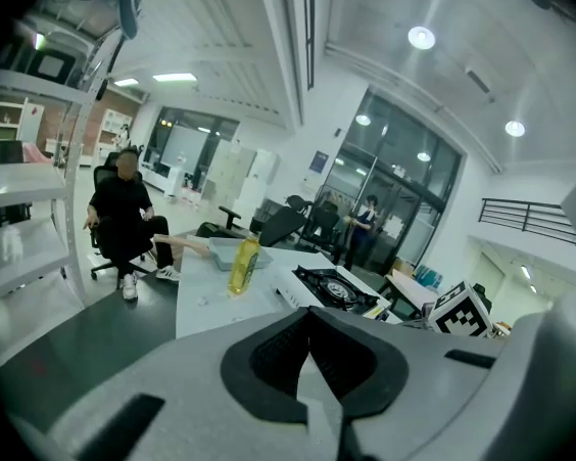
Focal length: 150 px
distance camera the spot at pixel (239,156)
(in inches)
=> 118.2 in
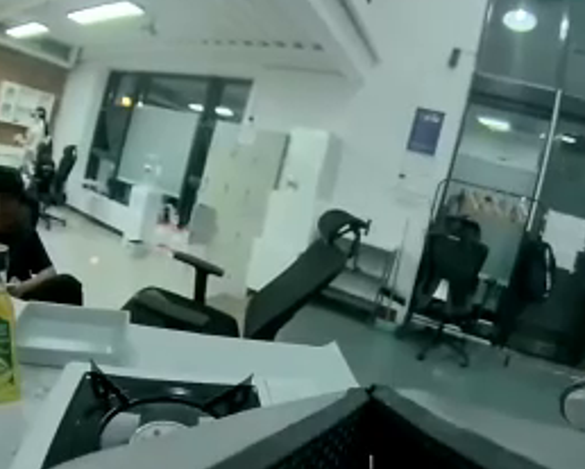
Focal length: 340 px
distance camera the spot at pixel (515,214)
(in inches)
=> 110.7 in
